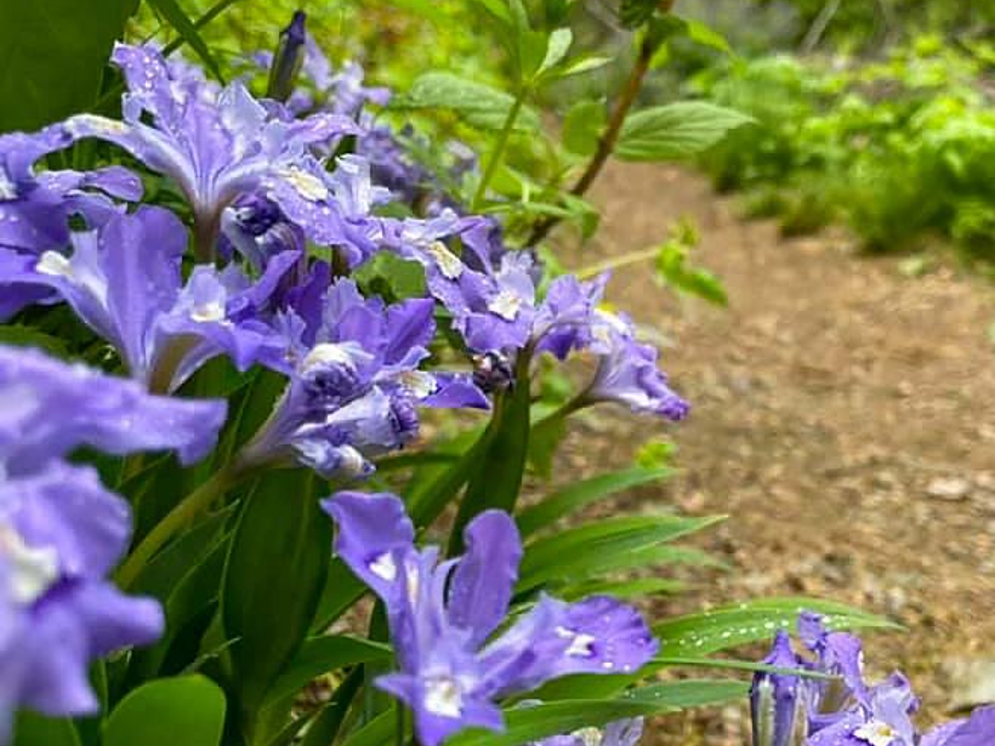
Prompt: Tell me how wide the purple iris flower at (472, 617) is. [m]
Response: That'd be about 0.055 meters.

Prompt: Give the 3D distance separating the purple iris flower at (472, 617) and the broad green leaf at (273, 581). [m]
Response: The distance is about 0.080 meters.

Prompt: Can I get the width of the broad green leaf at (273, 581)? [m]
Response: I'd put it at 0.020 meters.

Prompt: Which is nearer in depth, the broad green leaf at (273, 581) or the purple iris flower at (472, 617)?
Response: The purple iris flower, it seems.

